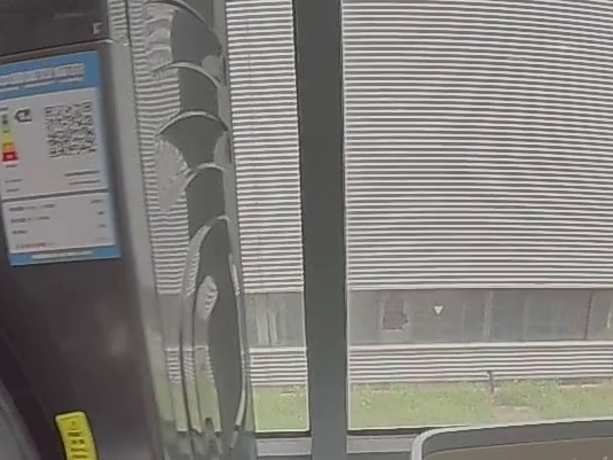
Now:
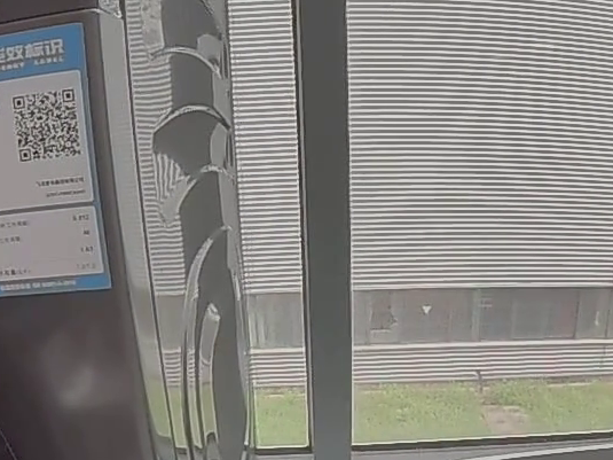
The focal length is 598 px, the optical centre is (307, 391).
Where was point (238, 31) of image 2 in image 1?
[246, 38]
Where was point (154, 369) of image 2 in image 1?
[153, 326]
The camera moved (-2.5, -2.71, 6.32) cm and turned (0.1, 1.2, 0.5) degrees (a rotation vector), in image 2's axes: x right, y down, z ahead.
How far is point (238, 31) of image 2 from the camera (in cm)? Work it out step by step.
In image 1: (246, 38)
Lens distortion: too large to triangulate
Depth by eye ≈ 83.0 cm
